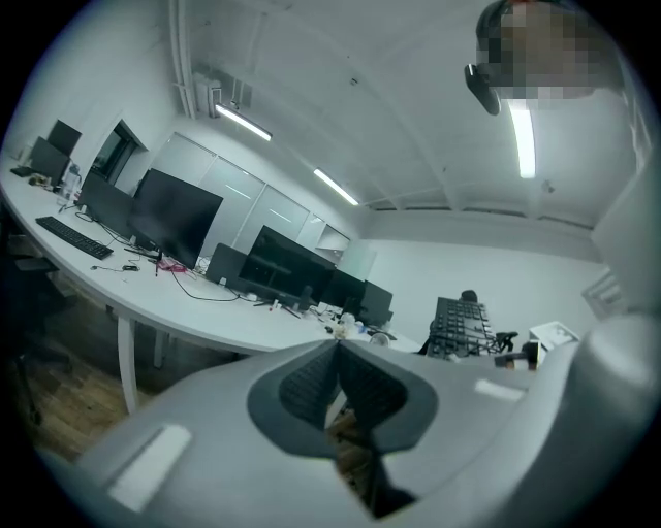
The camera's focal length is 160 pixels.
Operator: Find a keyboard. Give the pixel, then the depth in metres.
Robot: [459, 324], 0.24 m
Operator: Is the desk near [206, 308] nearer to the camera than point [286, 299], or the other way round?
Robot: desk near [206, 308]
